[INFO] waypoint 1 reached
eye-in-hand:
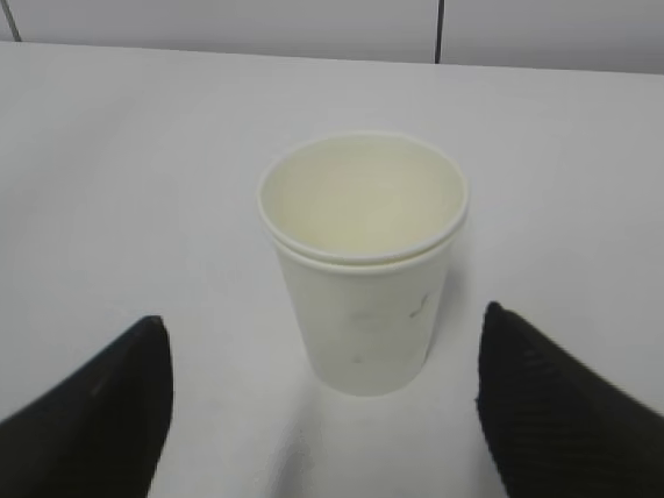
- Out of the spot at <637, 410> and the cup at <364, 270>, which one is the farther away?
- The cup at <364, 270>.
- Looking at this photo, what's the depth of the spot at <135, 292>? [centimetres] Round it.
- Around 29 cm.
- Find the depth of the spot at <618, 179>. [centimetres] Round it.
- Around 33 cm.
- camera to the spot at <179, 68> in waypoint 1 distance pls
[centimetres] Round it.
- Around 48 cm.
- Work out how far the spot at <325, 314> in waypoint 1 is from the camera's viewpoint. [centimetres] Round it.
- Around 20 cm.
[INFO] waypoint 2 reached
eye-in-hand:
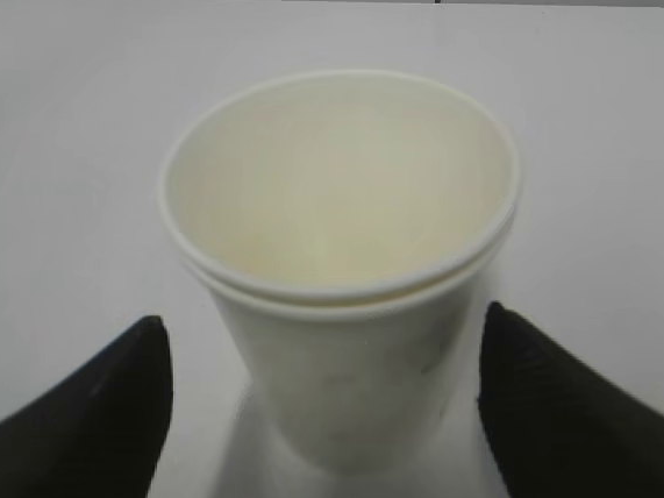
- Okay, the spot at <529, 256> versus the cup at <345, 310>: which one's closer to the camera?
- The cup at <345, 310>.
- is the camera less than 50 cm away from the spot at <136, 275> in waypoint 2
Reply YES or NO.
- YES.
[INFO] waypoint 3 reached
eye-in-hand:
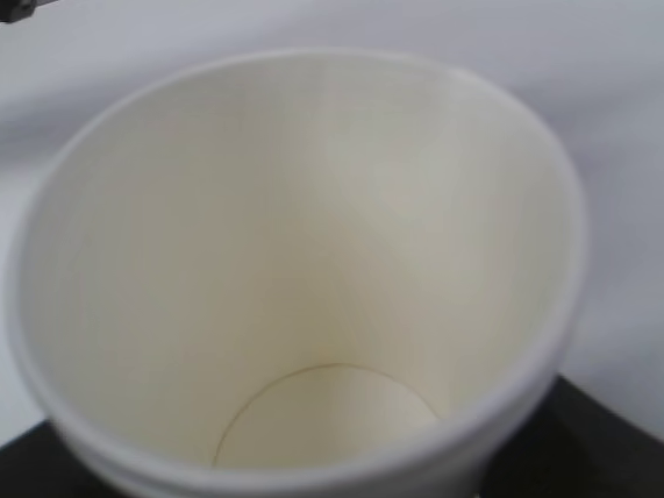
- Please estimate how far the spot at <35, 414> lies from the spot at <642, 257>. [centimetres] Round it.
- Around 26 cm.
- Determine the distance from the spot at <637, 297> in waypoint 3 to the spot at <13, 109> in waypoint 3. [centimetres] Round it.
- Around 45 cm.
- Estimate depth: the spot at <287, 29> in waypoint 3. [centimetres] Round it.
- Around 45 cm.
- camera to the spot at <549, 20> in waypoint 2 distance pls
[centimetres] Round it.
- Around 34 cm.
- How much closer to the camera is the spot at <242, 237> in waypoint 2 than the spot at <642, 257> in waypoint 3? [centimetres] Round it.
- 10 cm.
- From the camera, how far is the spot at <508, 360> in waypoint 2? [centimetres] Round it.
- Around 10 cm.
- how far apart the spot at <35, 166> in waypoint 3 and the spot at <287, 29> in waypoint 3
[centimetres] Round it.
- Around 21 cm.
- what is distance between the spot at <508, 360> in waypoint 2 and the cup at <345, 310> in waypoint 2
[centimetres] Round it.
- Around 3 cm.
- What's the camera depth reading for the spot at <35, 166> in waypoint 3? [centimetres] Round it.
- Around 38 cm.
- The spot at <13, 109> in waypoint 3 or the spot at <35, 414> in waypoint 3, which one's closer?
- The spot at <35, 414> in waypoint 3.
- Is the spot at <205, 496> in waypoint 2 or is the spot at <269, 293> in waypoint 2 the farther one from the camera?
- The spot at <205, 496> in waypoint 2.
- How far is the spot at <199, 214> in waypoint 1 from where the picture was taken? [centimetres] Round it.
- Around 33 cm.
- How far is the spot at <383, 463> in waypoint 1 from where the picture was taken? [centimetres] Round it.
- Around 22 cm.
